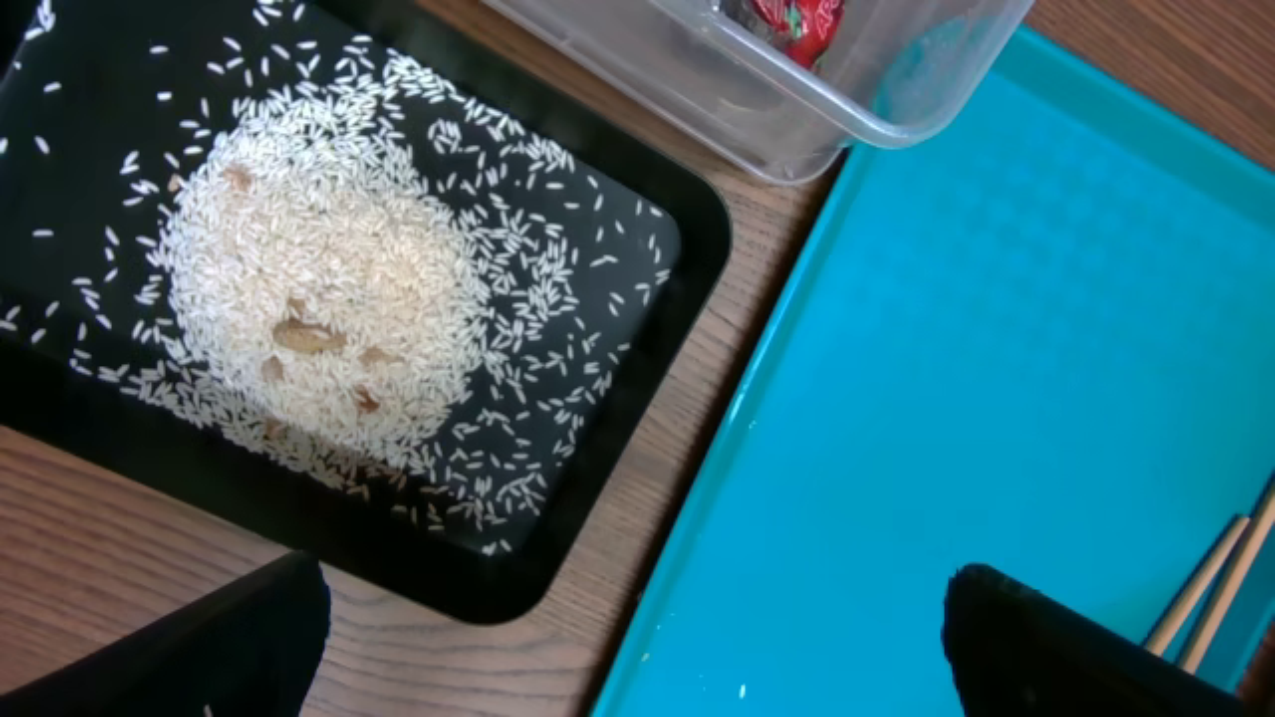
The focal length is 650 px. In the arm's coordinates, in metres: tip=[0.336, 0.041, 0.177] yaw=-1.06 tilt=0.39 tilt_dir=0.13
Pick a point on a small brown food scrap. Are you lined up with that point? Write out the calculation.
Small brown food scrap: at (303, 337)
Going straight down, the gripper lands at: (572, 399)
Offset right in the picture ≈ -0.105 m
Offset up in the picture ≈ 0.026 m
Picture right, in the arm's axes = (cos(yaw), sin(yaw)) = (cos(-1.06), sin(-1.06)) = (0.489, -0.872)
Picture up, in the arm's axes = (-sin(yaw), cos(yaw)) = (0.872, 0.489)
Move = offset right × picture right + offset up × picture up = -0.105 × (0.489, -0.872) + 0.026 × (0.872, 0.489) = (-0.029, 0.104) m
New position = tip + move = (0.336, 0.041) + (-0.029, 0.104) = (0.307, 0.145) m
Length of the move = √((-0.029)² + 0.104²) = 0.108 m
Lined up (within 0.02 m)? 0.108 ≥ 0.02, so no
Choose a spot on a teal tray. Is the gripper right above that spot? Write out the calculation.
Teal tray: at (1003, 411)
Going straight down, the gripper lands at: (572, 399)
Offset right in the picture ≈ 0.200 m
Offset up in the picture ≈ -0.008 m
Picture right, in the arm's axes = (cos(yaw), sin(yaw)) = (cos(-1.06), sin(-1.06)) = (0.489, -0.872)
Picture up, in the arm's axes = (-sin(yaw), cos(yaw)) = (0.872, 0.489)
Move = offset right × picture right + offset up × picture up = 0.200 × (0.489, -0.872) + (-0.008) × (0.872, 0.489) = (0.091, -0.178) m
New position = tip + move = (0.336, 0.041) + (0.091, -0.178) = (0.427, -0.137) m
Length of the move = √(0.091² + (-0.178)²) = 0.200 m
Lined up (within 0.02 m)? 0.200 ≥ 0.02, so no
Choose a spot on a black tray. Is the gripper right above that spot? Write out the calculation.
Black tray: at (60, 407)
Going straight down, the gripper lands at: (572, 399)
Offset right in the picture ≈ -0.188 m
Offset up in the picture ≈ 0.000 m
Picture right, in the arm's axes = (cos(yaw), sin(yaw)) = (cos(-1.06), sin(-1.06)) = (0.489, -0.872)
Picture up, in the arm's axes = (-sin(yaw), cos(yaw)) = (0.872, 0.489)
Move = offset right × picture right + offset up × picture up = -0.188 × (0.489, -0.872) + 0.000 × (0.872, 0.489) = (-0.092, 0.164) m
New position = tip + move = (0.336, 0.041) + (-0.092, 0.164) = (0.244, 0.205) m
Length of the move = √((-0.092)² + 0.164²) = 0.188 m
Lined up (within 0.02 m)? 0.188 ≥ 0.02, so no
